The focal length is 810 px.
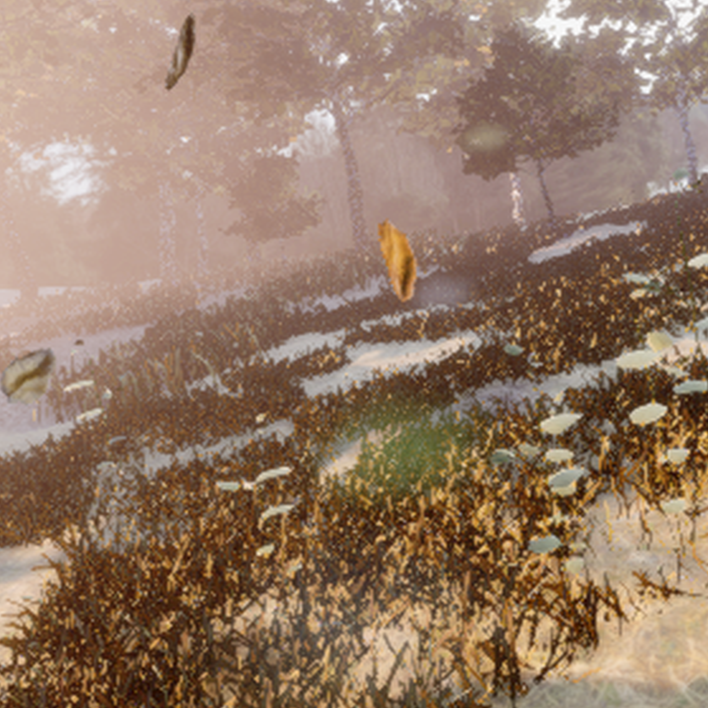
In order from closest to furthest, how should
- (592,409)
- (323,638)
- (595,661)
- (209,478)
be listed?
(595,661) < (323,638) < (592,409) < (209,478)

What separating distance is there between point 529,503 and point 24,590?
19.5 ft

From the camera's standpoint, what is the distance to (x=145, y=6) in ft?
202

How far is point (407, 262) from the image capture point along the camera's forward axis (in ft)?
9.64

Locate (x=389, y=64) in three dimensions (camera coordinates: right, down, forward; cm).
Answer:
(200, -1593, 4256)

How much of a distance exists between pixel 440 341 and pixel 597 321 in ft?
14.6

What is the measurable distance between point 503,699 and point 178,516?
6.34m

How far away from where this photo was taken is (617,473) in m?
8.10

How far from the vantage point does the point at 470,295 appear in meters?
21.8

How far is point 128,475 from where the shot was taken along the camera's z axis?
559 inches

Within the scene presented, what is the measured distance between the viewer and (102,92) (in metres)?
64.8

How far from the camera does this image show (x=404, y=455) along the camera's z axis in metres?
10.7

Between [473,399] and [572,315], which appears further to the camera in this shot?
[572,315]

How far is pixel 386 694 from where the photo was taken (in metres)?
5.54

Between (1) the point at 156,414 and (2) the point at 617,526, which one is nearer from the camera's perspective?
(2) the point at 617,526

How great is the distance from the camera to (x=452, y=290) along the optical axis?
23.7 metres

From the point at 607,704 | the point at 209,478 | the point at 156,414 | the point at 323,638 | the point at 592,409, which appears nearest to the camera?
the point at 607,704

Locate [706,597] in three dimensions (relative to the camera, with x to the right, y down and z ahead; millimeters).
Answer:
(2471, 1644, 5726)

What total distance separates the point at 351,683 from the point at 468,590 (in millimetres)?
1155

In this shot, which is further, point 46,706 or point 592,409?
point 592,409

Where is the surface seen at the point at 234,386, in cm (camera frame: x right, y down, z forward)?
(-243, 53, 1847)

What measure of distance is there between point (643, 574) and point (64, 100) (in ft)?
210

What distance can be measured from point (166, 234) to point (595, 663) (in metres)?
64.3
